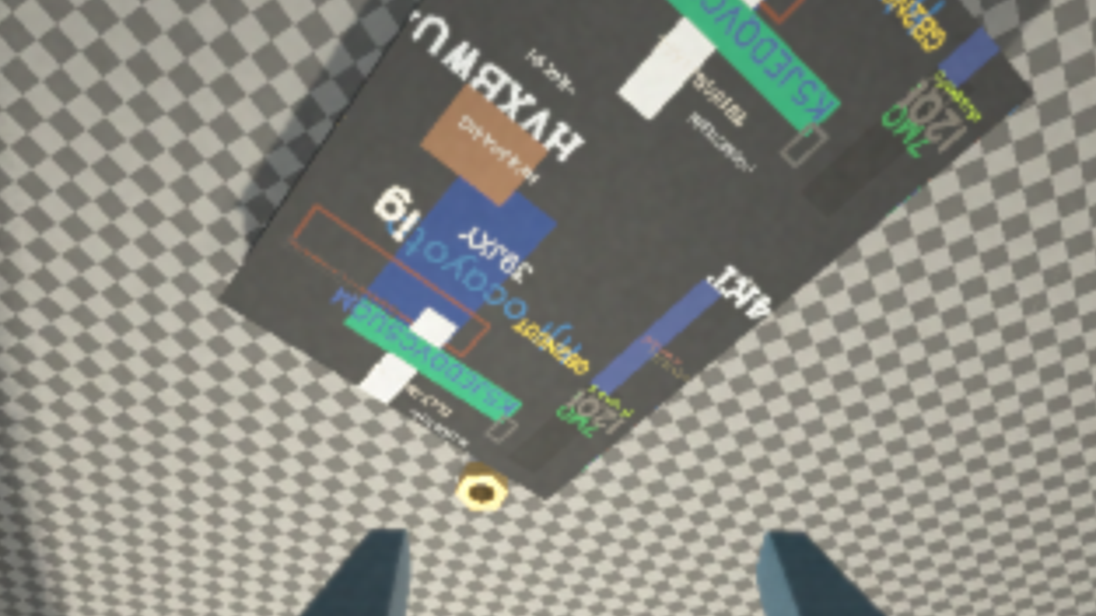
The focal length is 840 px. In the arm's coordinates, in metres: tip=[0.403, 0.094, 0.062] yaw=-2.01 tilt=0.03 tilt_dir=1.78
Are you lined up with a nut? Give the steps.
Nut: at (481, 495)
Spot straight below the gripper: (575, 208)
Error right in the picture ≈ -0.035 m
Error up in the picture ≈ -0.147 m
Picture right, in the arm's axes = (cos(yaw), sin(yaw)) = (cos(-2.01), sin(-2.01)) = (-0.425, -0.905)
Picture up, in the arm's axes = (-sin(yaw), cos(yaw)) = (0.905, -0.425)
Move = error right * picture right + error up * picture up = -0.035 * (-0.425, -0.905) + (-0.147) * (0.905, -0.425) = (-0.118, 0.094) m
Target = tip + move = (0.403, 0.094) + (-0.118, 0.094) = (0.285, 0.188) m
Length of the move = sqrt((-0.118)^2 + 0.094^2) = 0.151 m
Lined up (within 0.02 m)? 0.151 >= 0.02, so no
